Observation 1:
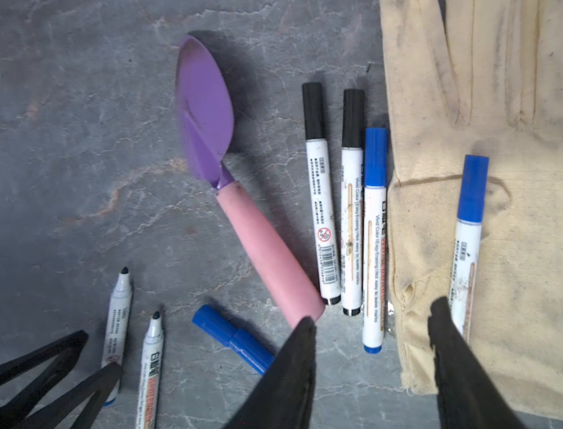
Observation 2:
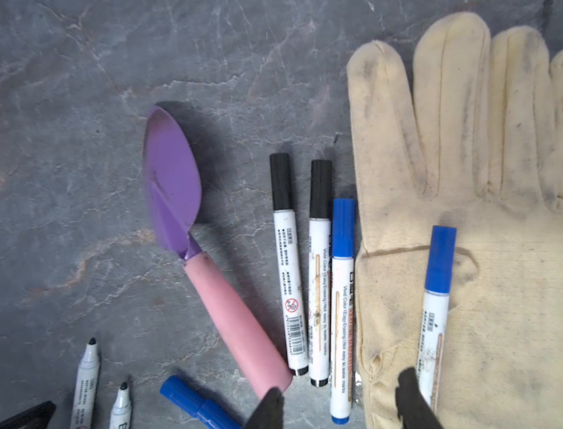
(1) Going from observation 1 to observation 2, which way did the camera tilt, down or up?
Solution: up
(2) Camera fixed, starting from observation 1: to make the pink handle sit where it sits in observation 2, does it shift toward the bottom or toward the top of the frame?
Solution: toward the bottom
